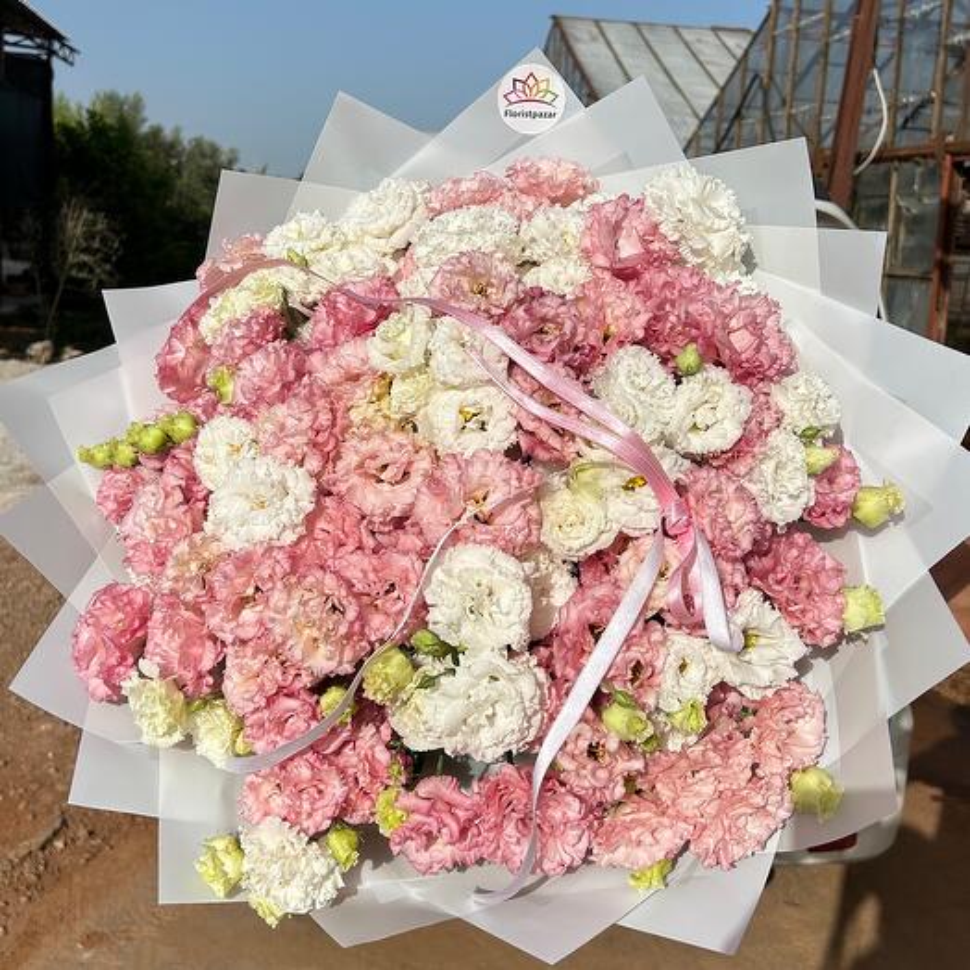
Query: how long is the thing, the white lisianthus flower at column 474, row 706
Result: 0.081 m
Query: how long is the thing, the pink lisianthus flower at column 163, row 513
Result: 0.078 m
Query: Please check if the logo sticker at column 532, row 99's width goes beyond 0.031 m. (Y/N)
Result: Y
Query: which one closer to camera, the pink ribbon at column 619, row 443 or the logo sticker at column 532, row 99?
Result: the pink ribbon
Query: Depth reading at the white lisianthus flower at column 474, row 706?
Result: 0.857 m
